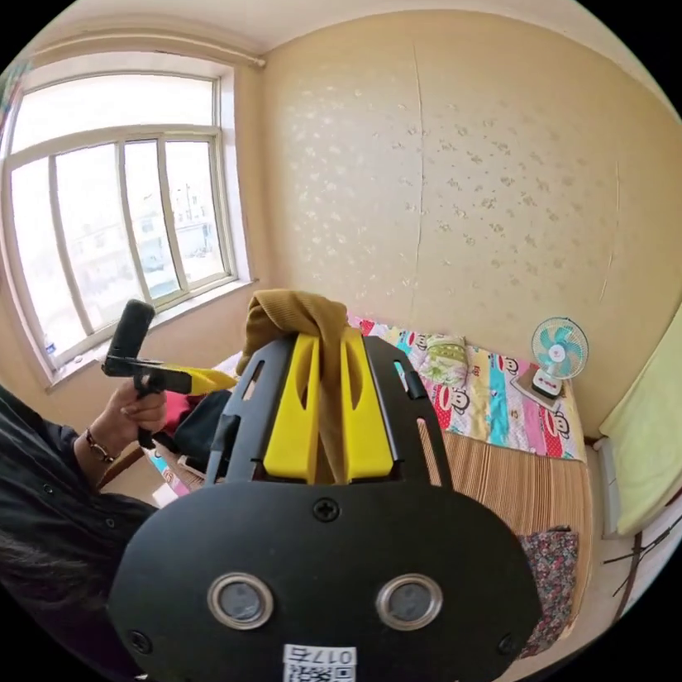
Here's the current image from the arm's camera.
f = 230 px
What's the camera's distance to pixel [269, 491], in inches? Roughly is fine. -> Approximately 2 inches.
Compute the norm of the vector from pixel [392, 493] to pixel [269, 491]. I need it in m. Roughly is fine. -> Approximately 0.03 metres.
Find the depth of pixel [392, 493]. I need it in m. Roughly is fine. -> Approximately 0.05 metres.
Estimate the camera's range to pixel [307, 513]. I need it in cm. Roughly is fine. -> Approximately 4 centimetres.
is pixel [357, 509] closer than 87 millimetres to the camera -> Yes.
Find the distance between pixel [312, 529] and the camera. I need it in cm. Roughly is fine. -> Approximately 4 centimetres.
